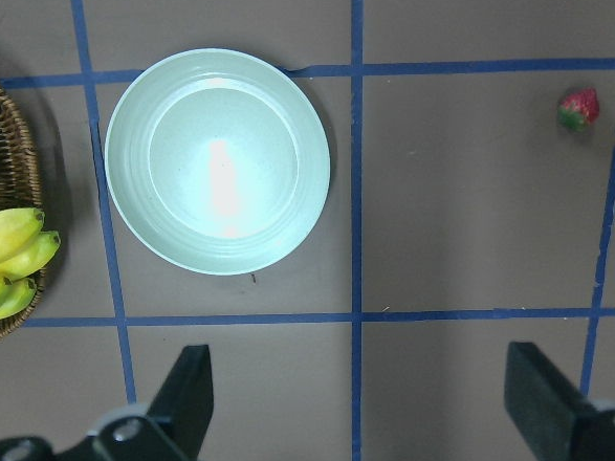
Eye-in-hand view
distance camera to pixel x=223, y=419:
52.7 cm
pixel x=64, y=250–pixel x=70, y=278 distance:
2.8 cm
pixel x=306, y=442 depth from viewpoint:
53.1 cm
